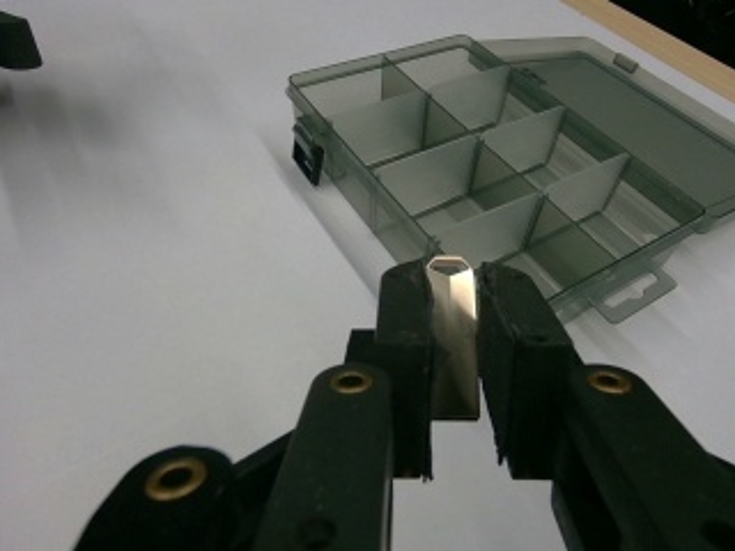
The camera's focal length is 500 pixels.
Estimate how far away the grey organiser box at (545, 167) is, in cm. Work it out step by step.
Physical size ≈ 23.8 cm
Edge pixels: (290, 79), (713, 226)
Apparent size = sqrt((713 - 290)^2 + (226 - 79)^2) = 448 px
Distance from the camera = focal length * physical size / apparent size = 500 * 23.8 / 448 = 26.6 cm
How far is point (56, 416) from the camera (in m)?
0.194
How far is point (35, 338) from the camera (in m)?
0.214
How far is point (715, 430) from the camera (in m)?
0.211
